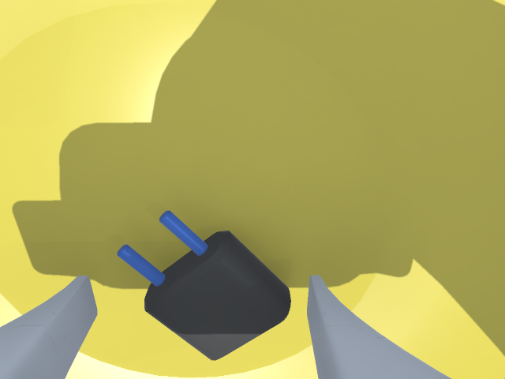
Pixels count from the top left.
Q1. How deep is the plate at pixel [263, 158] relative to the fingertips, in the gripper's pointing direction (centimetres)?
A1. 0.9 centimetres

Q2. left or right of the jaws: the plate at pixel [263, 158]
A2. right

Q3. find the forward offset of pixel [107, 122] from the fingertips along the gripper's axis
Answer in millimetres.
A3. 9 millimetres

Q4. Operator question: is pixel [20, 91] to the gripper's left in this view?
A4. yes

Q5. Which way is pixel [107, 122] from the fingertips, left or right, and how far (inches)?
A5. left 1.0 inches

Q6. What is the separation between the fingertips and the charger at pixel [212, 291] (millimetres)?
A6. 11 millimetres

